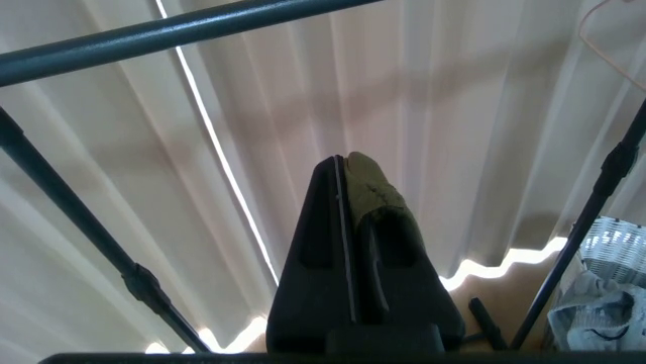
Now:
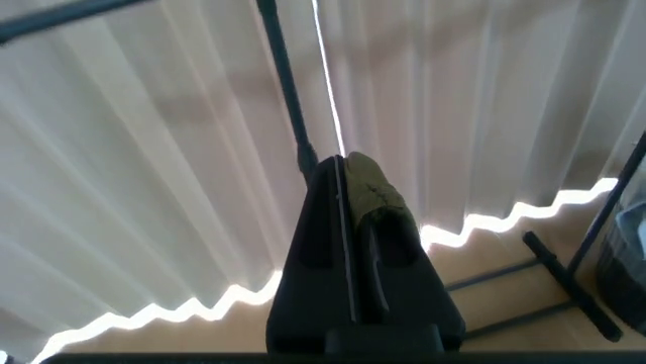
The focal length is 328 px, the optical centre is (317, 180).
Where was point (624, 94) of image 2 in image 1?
[568, 160]
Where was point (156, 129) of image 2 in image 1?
[19, 200]
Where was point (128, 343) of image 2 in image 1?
out of view
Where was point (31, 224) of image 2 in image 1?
out of view
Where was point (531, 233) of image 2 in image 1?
[477, 299]
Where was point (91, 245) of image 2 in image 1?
out of view
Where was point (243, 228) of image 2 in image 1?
hidden
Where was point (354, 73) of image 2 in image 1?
[255, 140]
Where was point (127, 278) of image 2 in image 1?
[20, 343]
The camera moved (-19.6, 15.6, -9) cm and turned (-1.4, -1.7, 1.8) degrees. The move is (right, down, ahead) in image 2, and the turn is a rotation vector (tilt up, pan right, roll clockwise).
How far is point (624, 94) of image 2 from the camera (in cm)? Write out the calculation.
Match in image 1: (568, 160)
Lens distortion: small
Corrected for the turn = (568, 160) rotated by (1.4, 1.7, -1.8) degrees = (583, 143)
Shift in y = 143 - 94 = 49 px
Pixels from centre = 143 - 180 = -37 px
Depth = (focal length * move down - pixels from centre * move ahead) / shift = (328 * 15.6 - (-37) * (-9)) / 49 = (5116.8 - 333) / 49 = 4783.8 / 49 = 97.6 cm
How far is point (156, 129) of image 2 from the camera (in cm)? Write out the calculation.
Match in image 1: (19, 200)
Lens distortion: small
Corrected for the turn = (19, 200) rotated by (1.4, 1.7, -1.8) degrees = (37, 200)
Shift in x = 37 - 156 = -119 px
Pixels from centre = 37 - 317 = -280 px
Depth = (focal length * move right - pixels from centre * move ahead) / shift = (328 * (-19.6) - (-280) * (-9)) / (-119) = (-6428.8 - 2520) / (-119) = -8948.8 / (-119) = 75.2 cm
